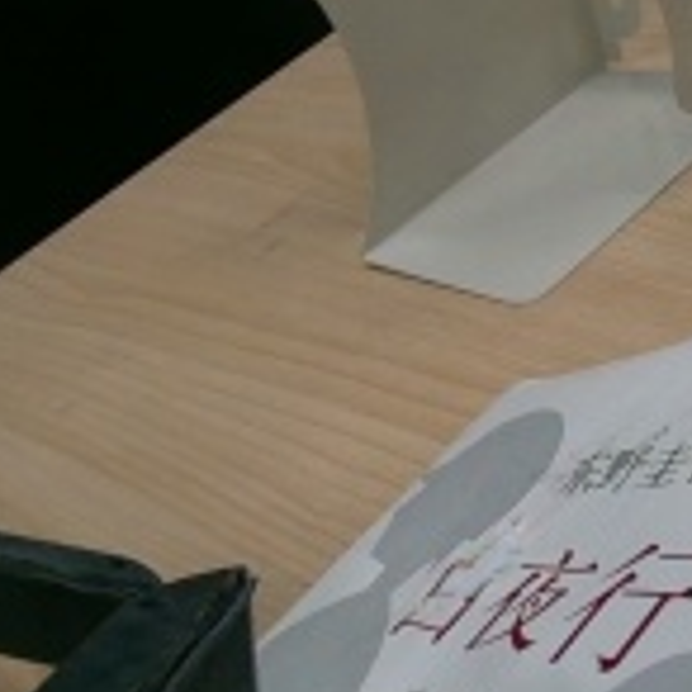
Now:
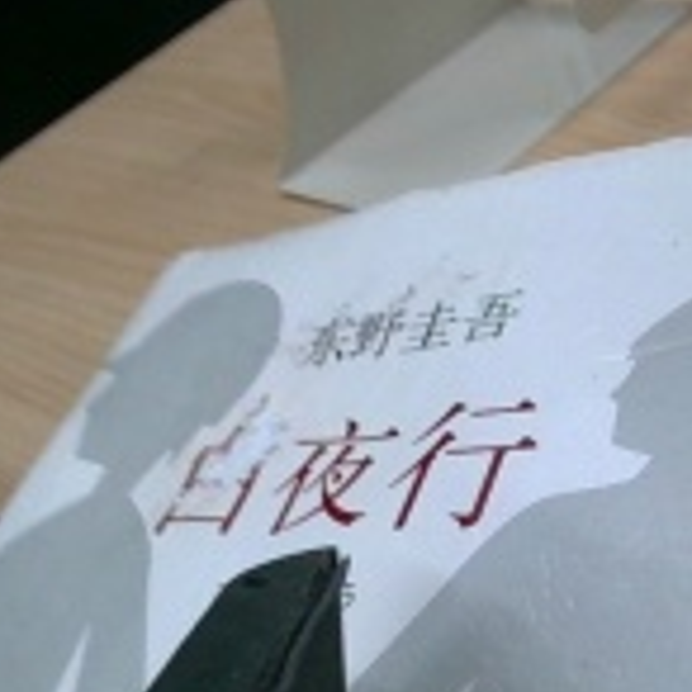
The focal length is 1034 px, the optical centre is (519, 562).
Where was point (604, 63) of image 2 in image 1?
out of view
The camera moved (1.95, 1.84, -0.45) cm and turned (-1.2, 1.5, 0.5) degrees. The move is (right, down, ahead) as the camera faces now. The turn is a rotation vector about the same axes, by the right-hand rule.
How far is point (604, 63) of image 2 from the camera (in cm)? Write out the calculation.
Match in image 1: out of view, so can't triangulate
Estimated depth: about 34.2 cm
